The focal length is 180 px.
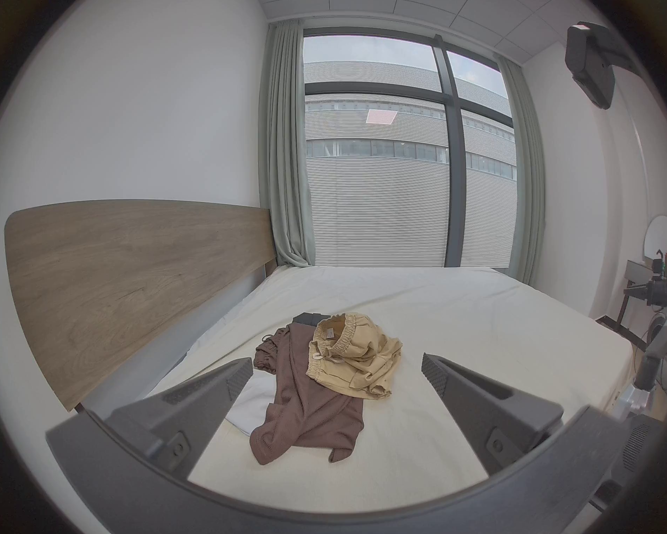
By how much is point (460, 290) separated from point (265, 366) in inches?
42.24

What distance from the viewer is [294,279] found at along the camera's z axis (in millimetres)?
1167

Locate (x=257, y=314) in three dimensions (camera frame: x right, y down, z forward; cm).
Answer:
(-32.0, 20.1, 71.6)

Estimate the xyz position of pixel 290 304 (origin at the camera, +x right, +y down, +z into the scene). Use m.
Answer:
(-0.202, 0.172, 0.825)

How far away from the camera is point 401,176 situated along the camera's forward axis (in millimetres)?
1400

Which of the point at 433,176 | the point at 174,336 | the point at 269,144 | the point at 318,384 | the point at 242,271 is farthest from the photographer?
the point at 433,176

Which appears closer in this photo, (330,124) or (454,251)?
(330,124)

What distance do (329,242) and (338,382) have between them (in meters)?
1.250

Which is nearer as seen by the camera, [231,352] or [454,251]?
[231,352]

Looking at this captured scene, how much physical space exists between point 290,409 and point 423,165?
5.961 feet

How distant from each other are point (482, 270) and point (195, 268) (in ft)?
6.517

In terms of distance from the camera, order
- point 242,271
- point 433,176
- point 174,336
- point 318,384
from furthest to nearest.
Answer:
point 433,176 > point 242,271 > point 174,336 > point 318,384

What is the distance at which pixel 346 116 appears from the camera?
4.155 feet

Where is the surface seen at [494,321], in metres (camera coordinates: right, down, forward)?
(0.693, 0.235, 0.601)

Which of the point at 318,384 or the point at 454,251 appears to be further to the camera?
the point at 454,251

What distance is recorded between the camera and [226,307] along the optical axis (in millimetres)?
781

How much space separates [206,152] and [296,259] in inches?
37.19

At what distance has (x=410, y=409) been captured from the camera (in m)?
0.325

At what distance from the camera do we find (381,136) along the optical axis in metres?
1.308

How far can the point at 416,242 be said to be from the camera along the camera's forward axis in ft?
5.081

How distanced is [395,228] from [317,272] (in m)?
0.781

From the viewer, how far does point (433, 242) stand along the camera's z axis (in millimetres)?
1550

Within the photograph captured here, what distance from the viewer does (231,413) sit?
277mm
